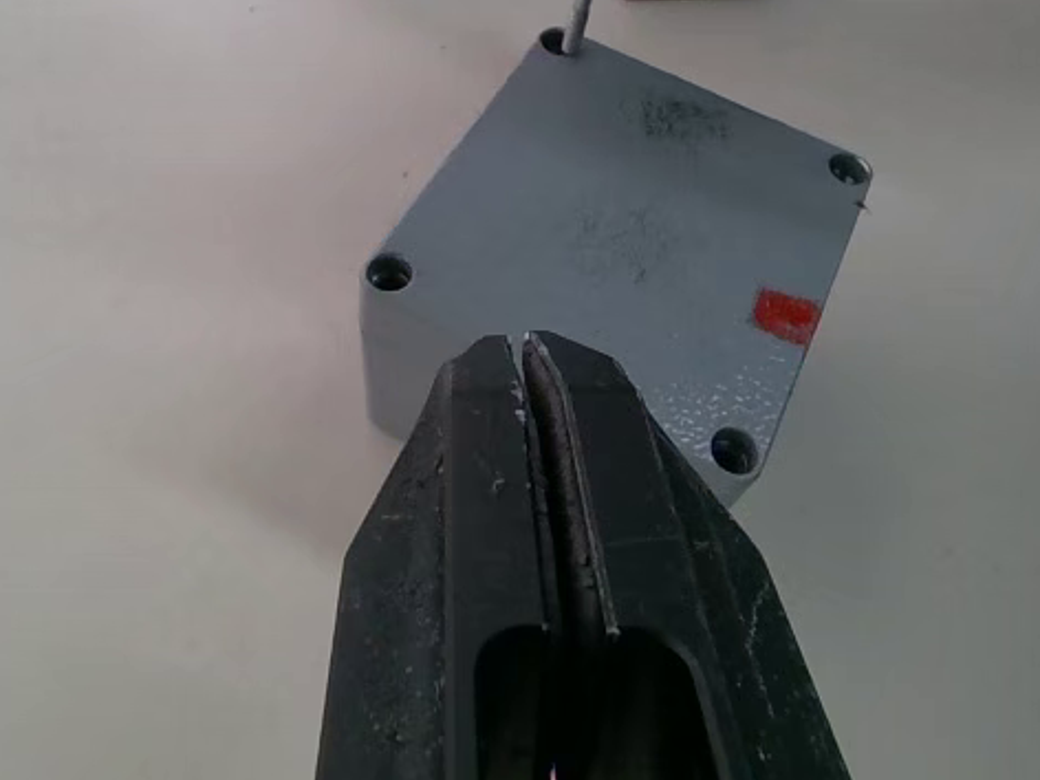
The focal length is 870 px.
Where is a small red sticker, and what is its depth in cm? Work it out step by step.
Location: (783, 316)
Edges: (754, 308), (815, 326)
Apparent size = √((815 − 754)² + (326 − 308)²) = 64 px
Real size ≈ 1.1 cm
Distance = focal length × real size / apparent size = 870 × 1.1 / 64 = 15.0 cm
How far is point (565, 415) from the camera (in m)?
0.075
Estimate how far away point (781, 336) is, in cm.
14.7
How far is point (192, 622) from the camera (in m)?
0.165
